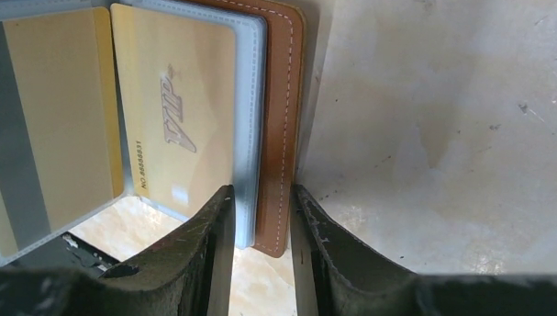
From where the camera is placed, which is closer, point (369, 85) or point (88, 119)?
point (369, 85)

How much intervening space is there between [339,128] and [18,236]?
0.12 metres

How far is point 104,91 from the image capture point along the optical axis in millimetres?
151

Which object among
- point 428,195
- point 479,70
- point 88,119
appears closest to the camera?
point 479,70

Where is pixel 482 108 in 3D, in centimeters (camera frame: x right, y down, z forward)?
(5.6, -1.4, 10.9)

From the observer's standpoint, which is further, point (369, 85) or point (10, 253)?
point (10, 253)

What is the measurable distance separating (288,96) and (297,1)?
2.9cm

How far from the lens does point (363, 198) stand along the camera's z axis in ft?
0.46

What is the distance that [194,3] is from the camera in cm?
12.5

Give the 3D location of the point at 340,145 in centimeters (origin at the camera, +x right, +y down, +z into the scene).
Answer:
(2.1, -0.4, 13.4)

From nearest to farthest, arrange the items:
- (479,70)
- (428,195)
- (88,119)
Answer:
(479,70)
(428,195)
(88,119)

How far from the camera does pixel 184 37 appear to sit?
12.8 cm

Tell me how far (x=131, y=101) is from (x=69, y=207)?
0.05m

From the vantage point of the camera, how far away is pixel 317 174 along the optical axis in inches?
5.66

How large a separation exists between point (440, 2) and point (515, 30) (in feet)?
0.06

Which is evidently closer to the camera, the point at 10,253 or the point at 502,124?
the point at 502,124

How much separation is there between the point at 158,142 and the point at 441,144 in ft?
0.34

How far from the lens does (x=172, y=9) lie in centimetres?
12.6

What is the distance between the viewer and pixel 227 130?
0.454ft

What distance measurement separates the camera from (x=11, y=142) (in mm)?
130

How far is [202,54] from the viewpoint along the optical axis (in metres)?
0.13

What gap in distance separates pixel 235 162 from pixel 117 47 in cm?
6.0

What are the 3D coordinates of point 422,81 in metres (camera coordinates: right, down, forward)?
(0.041, -0.022, 0.112)
